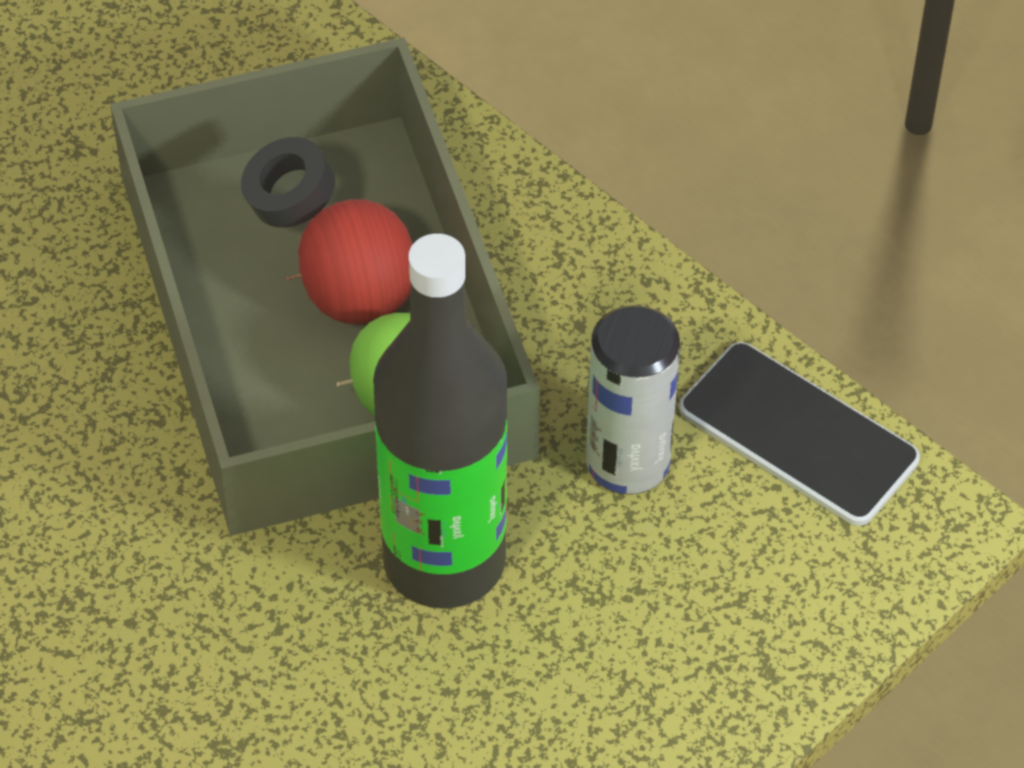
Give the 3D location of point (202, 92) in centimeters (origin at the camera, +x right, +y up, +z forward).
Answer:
(-20.3, 19.1, 201.1)

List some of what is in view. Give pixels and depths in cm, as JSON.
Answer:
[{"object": "can", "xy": [632, 398], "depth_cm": 182.7}, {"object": "bottle", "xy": [441, 441], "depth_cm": 172.1}]

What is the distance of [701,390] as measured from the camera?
1.95 metres

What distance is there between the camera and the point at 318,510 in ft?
6.25

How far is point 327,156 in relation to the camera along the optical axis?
6.792 feet

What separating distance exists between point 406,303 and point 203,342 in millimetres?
134

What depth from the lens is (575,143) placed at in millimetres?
3056

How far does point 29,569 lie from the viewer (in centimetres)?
188.2

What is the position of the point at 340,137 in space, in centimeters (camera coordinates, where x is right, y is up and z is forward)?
(-11.6, 16.7, 208.0)

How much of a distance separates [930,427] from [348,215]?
105.3 cm

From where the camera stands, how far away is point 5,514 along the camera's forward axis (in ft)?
6.25

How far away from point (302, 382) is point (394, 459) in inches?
8.76

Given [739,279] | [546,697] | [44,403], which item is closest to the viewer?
[546,697]

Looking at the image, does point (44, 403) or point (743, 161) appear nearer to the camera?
point (44, 403)

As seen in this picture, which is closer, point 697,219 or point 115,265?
point 115,265

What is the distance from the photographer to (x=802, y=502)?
1914 millimetres

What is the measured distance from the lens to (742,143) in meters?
3.06

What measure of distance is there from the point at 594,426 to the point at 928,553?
222mm
